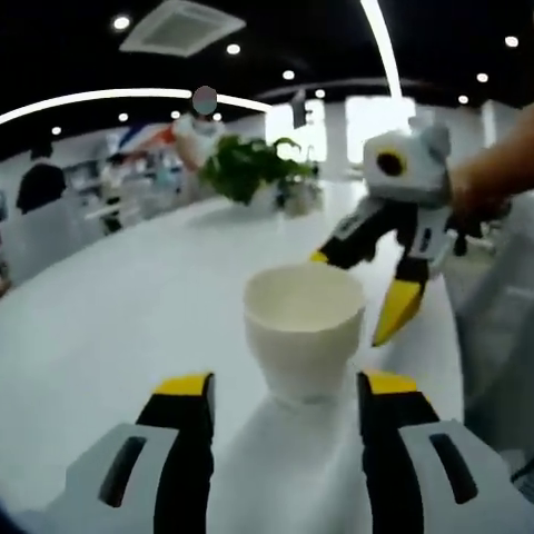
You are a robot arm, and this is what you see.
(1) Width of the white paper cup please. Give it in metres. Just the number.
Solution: 0.065
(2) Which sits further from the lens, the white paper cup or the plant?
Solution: plant
